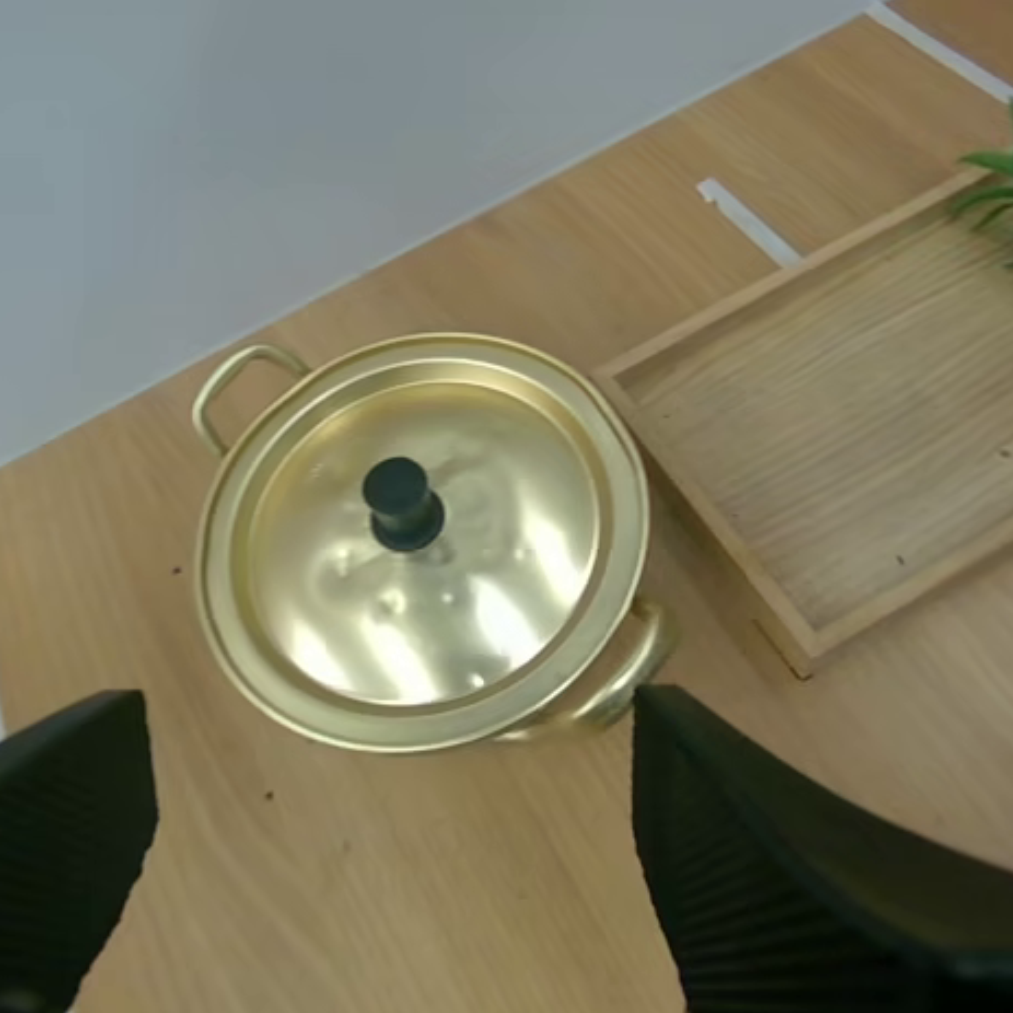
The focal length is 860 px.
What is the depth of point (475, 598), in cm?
29.5
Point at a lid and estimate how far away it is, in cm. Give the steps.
Pixel: (478, 591)
Endpoints: (198, 559), (649, 525)
Size in the image = √((649 - 198)² + (559 - 525)²) = 452 px
Actual size ≈ 16.7 cm
Distance = focal length · actual size / size in the image = 860 · 16.7 / 452 = 31.8 cm
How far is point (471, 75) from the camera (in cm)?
41.4
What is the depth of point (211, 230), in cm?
40.9
